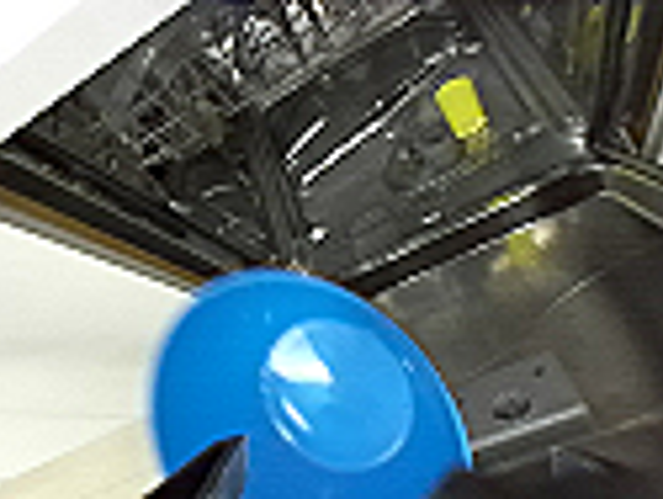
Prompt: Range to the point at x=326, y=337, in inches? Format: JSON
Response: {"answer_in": 10.8}

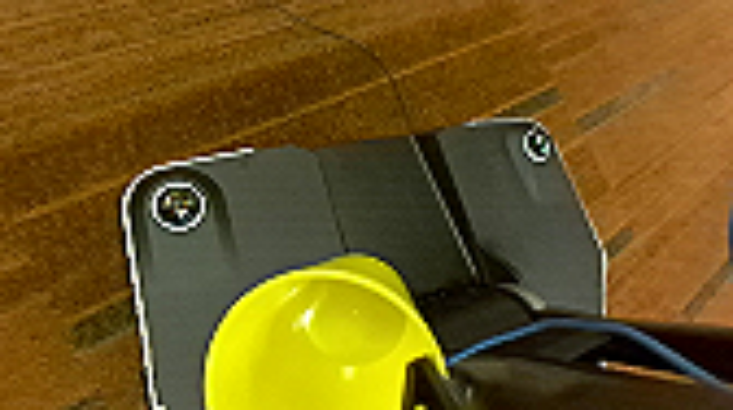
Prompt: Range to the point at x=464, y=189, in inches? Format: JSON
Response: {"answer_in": 22.8}

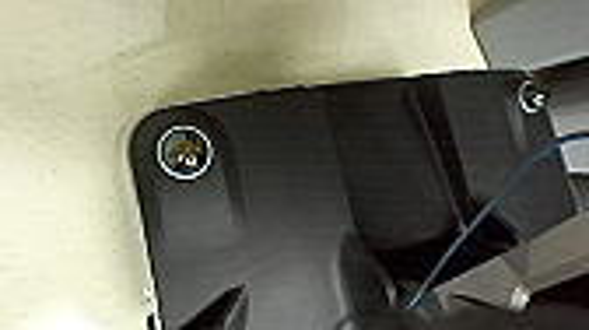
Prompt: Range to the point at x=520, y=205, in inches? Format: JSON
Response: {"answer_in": 18.9}

